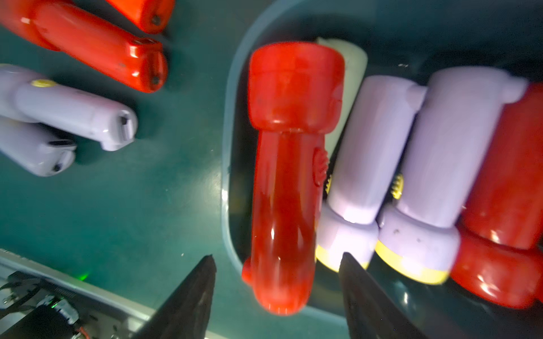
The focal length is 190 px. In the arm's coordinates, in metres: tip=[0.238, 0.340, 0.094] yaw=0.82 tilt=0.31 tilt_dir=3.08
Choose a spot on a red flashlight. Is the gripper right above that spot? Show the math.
Red flashlight: at (282, 176)
Going straight down, the gripper lands at: (272, 269)
Offset right in the picture ≈ 0.004 m
Offset up in the picture ≈ 0.046 m
Picture right, in the arm's axes = (cos(yaw), sin(yaw)) = (cos(0.82), sin(0.82)) = (0.682, 0.731)
Picture up, in the arm's axes = (-sin(yaw), cos(yaw)) = (-0.731, 0.682)
Move = offset right · picture right + offset up · picture up = 0.004 · (0.682, 0.731) + 0.046 · (-0.731, 0.682) = (-0.031, 0.034) m
Goal = tip + move = (0.238, 0.340) + (-0.031, 0.034) = (0.207, 0.374) m
Length of the move = √((-0.031)² + 0.034²) = 0.046 m
Lined up (within 0.02 m)? 0.046 ≥ 0.02, so no
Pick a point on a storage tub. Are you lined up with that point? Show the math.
Storage tub: at (227, 164)
Going straight down, the gripper lands at: (272, 269)
Offset right in the picture ≈ -0.029 m
Offset up in the picture ≈ 0.046 m
Picture right, in the arm's axes = (cos(yaw), sin(yaw)) = (cos(0.82), sin(0.82)) = (0.682, 0.731)
Picture up, in the arm's axes = (-sin(yaw), cos(yaw)) = (-0.731, 0.682)
Move = offset right · picture right + offset up · picture up = -0.029 · (0.682, 0.731) + 0.046 · (-0.731, 0.682) = (-0.053, 0.010) m
Goal = tip + move = (0.238, 0.340) + (-0.053, 0.010) = (0.185, 0.350) m
Length of the move = √((-0.053)² + 0.010²) = 0.054 m
Lined up (within 0.02 m)? 0.054 ≥ 0.02, so no
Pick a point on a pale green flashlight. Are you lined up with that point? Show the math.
Pale green flashlight: at (353, 76)
Going straight down, the gripper lands at: (272, 269)
Offset right in the picture ≈ 0.038 m
Offset up in the picture ≈ 0.091 m
Picture right, in the arm's axes = (cos(yaw), sin(yaw)) = (cos(0.82), sin(0.82)) = (0.682, 0.731)
Picture up, in the arm's axes = (-sin(yaw), cos(yaw)) = (-0.731, 0.682)
Move = offset right · picture right + offset up · picture up = 0.038 · (0.682, 0.731) + 0.091 · (-0.731, 0.682) = (-0.041, 0.090) m
Goal = tip + move = (0.238, 0.340) + (-0.041, 0.090) = (0.197, 0.430) m
Length of the move = √((-0.041)² + 0.090²) = 0.099 m
Lined up (within 0.02 m)? 0.099 ≥ 0.02, so no
